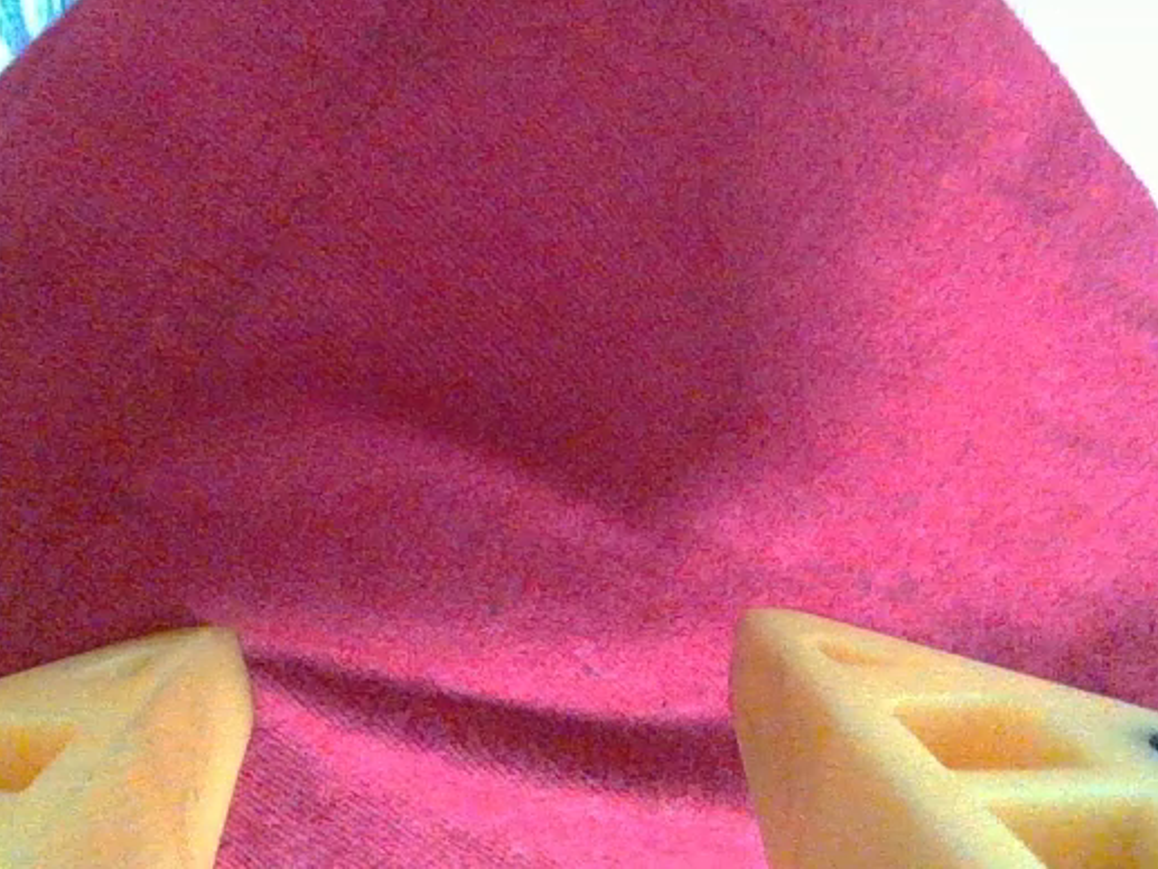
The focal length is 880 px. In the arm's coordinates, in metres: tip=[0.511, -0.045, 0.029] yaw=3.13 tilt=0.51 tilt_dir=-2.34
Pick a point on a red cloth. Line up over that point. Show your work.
Red cloth: pixel (536, 240)
Spot straight below the gripper: (478, 646)
Error right in the image ≈ 0.007 m
Error up in the image ≈ 0.044 m
Image right, in the arm's axes = (cos(yaw), sin(yaw)) = (cos(3.13), sin(3.13)) = (-1.000, 0.012)
Image up, in the arm's axes = (-sin(yaw), cos(yaw)) = (-0.012, -1.000)
Move = error right × image right + error up × image up = 0.007 × (-1.000, 0.012) + 0.044 × (-0.012, -1.000) = (-0.008, -0.044) m
New position = tip + move = (0.511, -0.045) + (-0.008, -0.044) = (0.503, -0.089) m
Distance to move = √((-0.008)² + (-0.044)²) = 0.045 m
Lined up before moving (within 0.02 m)? 0.045 ≥ 0.02, so no
